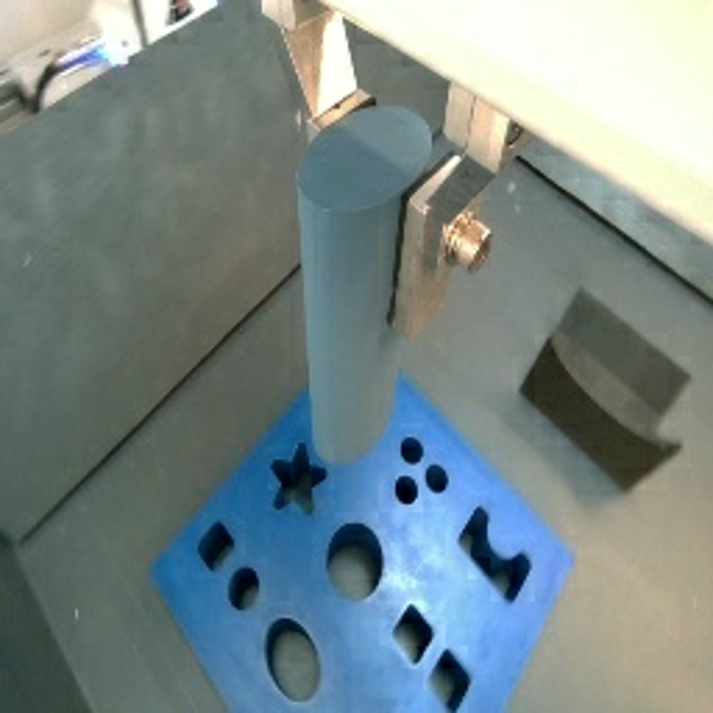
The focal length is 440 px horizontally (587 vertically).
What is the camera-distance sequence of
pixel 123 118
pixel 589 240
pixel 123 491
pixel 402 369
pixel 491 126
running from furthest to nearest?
pixel 589 240 > pixel 123 118 > pixel 402 369 > pixel 123 491 > pixel 491 126

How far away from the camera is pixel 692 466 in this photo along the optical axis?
0.417 metres

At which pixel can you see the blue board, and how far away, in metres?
(447,600), 0.319 metres

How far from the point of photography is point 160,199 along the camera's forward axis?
484mm

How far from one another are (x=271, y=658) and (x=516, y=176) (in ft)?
1.707

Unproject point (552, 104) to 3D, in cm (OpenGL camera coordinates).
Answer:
(3.4, 3.2, -7.1)

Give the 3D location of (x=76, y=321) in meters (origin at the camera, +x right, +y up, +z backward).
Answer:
(-0.268, 0.028, -0.427)

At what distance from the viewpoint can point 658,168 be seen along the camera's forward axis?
0.207 feet

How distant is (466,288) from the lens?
19.79 inches

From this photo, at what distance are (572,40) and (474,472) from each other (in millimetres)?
318

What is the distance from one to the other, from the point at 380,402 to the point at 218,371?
320mm

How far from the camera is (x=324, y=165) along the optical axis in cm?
11.8

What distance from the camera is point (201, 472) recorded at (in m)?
0.407

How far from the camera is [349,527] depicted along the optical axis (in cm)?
34.8

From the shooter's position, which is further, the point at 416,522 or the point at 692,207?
the point at 416,522

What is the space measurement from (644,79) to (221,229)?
456 millimetres

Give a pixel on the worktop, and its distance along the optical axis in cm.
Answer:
(140, 279), 44.9 cm

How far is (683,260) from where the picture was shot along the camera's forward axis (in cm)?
51.4

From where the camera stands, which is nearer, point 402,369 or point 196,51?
point 402,369
